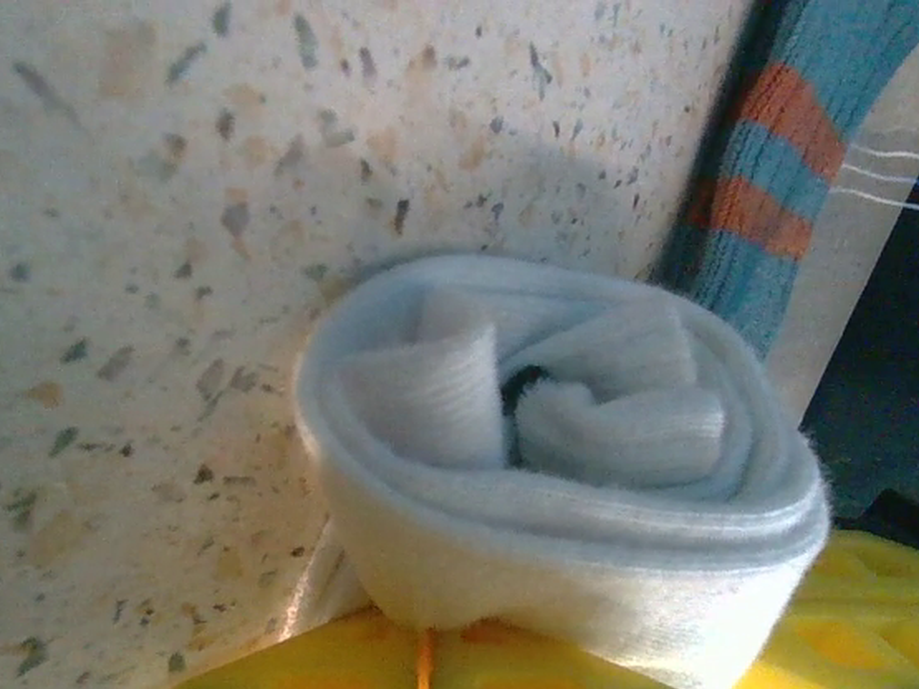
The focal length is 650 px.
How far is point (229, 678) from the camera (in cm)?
6.7
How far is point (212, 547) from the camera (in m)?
0.065
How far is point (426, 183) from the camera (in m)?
0.068
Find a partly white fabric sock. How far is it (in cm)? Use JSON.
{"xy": [651, 537], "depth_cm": 6.8}
